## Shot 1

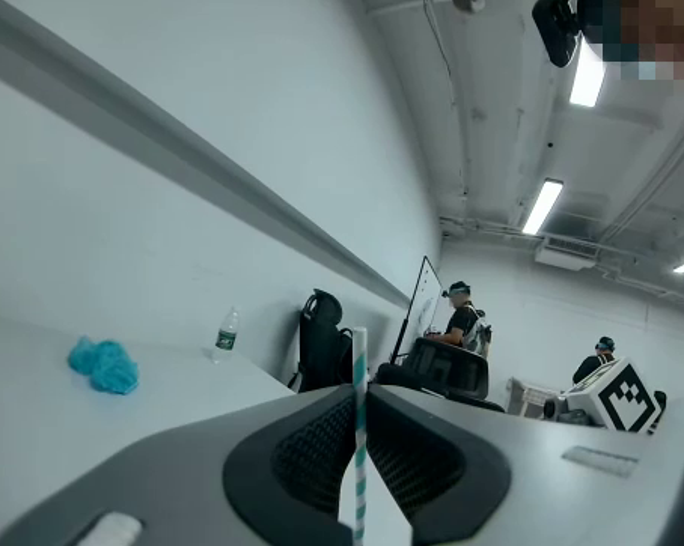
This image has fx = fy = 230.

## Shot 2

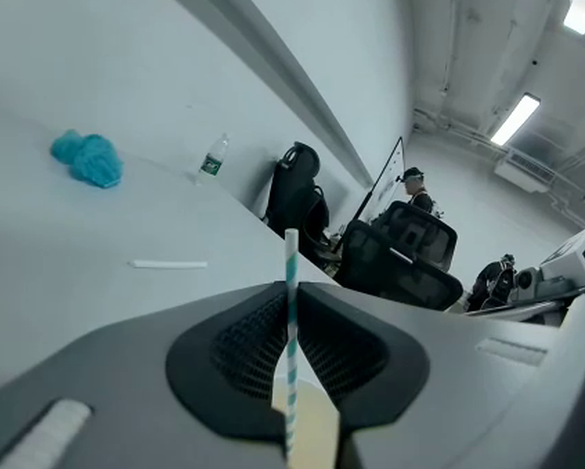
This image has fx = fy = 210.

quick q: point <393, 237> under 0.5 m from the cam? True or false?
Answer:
False
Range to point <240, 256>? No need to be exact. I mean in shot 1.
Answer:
That's 1.1 m.
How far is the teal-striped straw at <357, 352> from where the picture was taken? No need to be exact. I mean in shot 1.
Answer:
I'd estimate 0.1 m.
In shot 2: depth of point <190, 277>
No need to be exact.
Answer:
It's roughly 0.3 m from the lens.
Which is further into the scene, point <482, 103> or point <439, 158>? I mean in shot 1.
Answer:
I'd go with point <439, 158>.
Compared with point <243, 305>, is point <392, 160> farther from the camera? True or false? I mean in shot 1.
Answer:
True
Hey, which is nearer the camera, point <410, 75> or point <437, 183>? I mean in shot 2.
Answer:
That would be point <410, 75>.
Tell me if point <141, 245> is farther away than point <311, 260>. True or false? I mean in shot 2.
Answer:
False
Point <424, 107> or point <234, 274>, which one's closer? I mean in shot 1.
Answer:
Point <234, 274>, I think.
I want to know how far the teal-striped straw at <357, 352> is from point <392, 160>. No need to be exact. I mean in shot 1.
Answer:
Looks like 2.2 m.
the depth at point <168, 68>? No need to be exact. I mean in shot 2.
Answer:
About 0.6 m.
